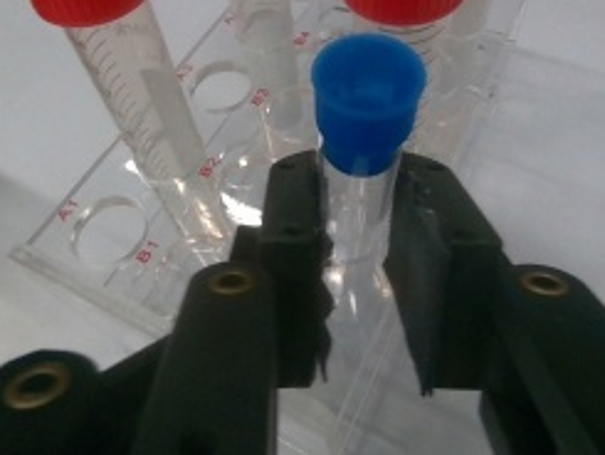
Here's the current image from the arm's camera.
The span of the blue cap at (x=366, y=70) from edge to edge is 1.2cm.
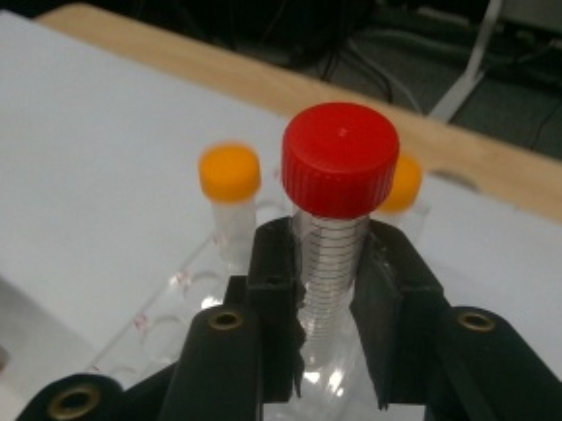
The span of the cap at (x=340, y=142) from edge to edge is 1.6cm.
